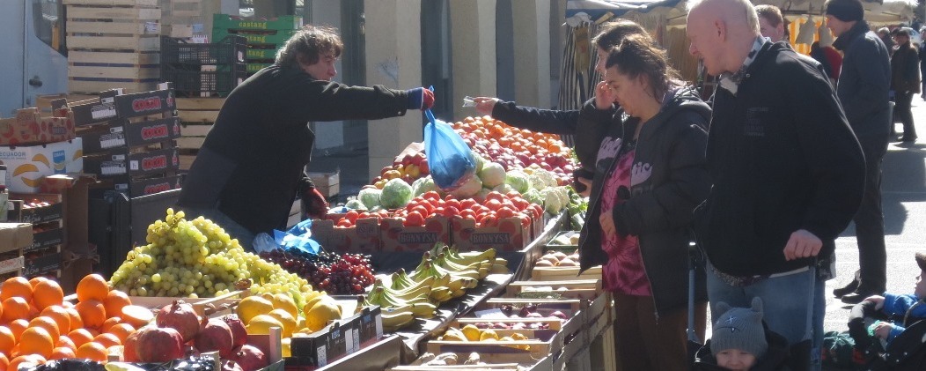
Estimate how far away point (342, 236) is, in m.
5.879
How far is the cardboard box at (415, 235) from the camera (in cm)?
582.4
